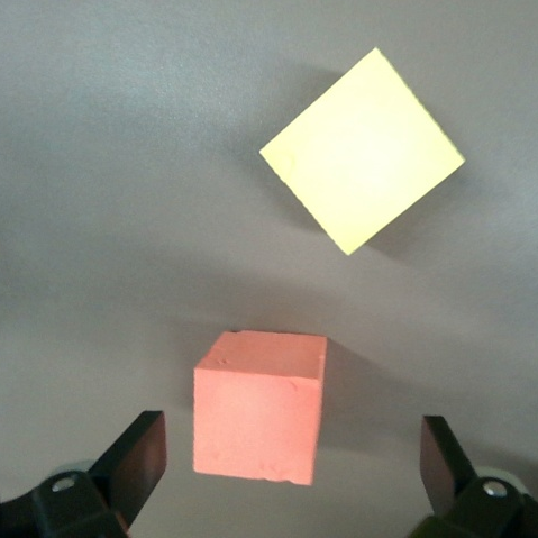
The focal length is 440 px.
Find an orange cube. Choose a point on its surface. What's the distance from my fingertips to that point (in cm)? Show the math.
Where the fingertips would meet: pixel (294, 437), depth: about 16.4 cm
Orange cube: pixel (260, 406), depth: about 21.2 cm
Forward = object depth - fingertip depth = 21.2 - 16.4 = 4.8 cm
Right of the fingertips: about -2.0 cm
Down from the fingertips: about 0.2 cm
Straight-line distance = sqrt(forward^2 + right^2 + down^2) = sqrt(4.8^2 + (-2.0)^2 + 0.2^2) = 5.2 cm
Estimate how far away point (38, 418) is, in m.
0.293
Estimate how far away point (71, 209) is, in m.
0.259
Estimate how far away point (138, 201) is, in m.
0.255
